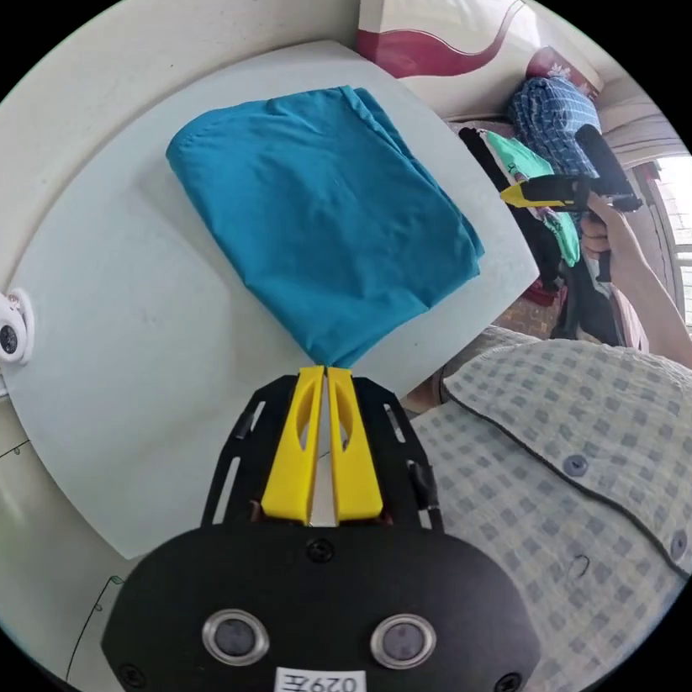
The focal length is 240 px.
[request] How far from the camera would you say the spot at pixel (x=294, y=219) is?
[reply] about 23.8cm
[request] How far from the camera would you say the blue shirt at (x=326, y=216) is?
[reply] about 24.0cm
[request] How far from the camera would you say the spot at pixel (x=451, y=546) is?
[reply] about 4.2cm
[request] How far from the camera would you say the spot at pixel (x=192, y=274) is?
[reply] about 22.8cm
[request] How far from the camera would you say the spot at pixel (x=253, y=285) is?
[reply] about 23.8cm
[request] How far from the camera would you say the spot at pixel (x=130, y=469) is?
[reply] about 22.5cm
